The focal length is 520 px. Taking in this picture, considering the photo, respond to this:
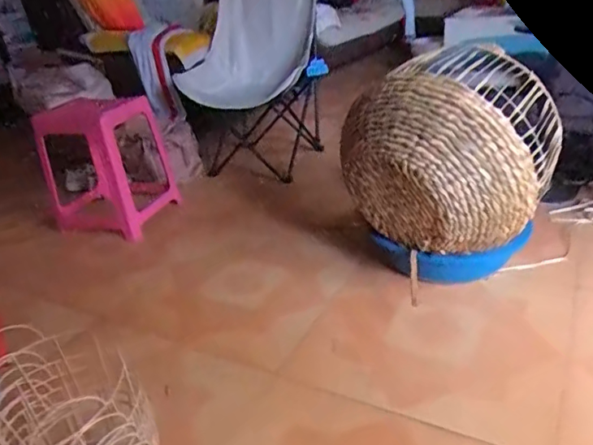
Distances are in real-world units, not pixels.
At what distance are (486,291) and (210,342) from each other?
0.739 m

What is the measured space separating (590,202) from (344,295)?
96.7 centimetres

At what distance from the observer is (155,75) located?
2.226 meters

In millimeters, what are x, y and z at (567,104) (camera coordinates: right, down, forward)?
(911, -398, 1743)

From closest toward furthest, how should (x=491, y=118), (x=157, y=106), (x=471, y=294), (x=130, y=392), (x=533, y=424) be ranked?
(x=130, y=392)
(x=533, y=424)
(x=491, y=118)
(x=471, y=294)
(x=157, y=106)

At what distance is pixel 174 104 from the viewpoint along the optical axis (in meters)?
2.311

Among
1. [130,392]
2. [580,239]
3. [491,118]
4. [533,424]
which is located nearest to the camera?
[130,392]

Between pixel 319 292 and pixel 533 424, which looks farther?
pixel 319 292

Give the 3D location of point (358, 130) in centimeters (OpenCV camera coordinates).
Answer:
(15.5, -23.0, 129.5)

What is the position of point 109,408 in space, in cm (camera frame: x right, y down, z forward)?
(-26.4, 26.2, 73.0)

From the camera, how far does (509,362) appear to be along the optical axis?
3.630ft

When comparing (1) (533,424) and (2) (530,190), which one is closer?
(1) (533,424)

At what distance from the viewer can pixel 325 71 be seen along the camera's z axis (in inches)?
89.40

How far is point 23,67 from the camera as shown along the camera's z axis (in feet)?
7.902

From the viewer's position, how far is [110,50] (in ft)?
8.459

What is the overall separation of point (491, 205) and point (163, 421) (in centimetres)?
86.9

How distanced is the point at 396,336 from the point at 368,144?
0.469m

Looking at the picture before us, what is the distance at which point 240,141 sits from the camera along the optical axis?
7.663ft

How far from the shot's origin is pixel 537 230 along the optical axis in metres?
1.655

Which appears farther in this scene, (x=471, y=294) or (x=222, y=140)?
(x=222, y=140)

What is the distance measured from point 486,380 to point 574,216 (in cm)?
82.6

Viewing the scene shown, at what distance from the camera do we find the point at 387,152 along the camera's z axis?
122.5cm

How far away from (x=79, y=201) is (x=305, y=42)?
1158mm
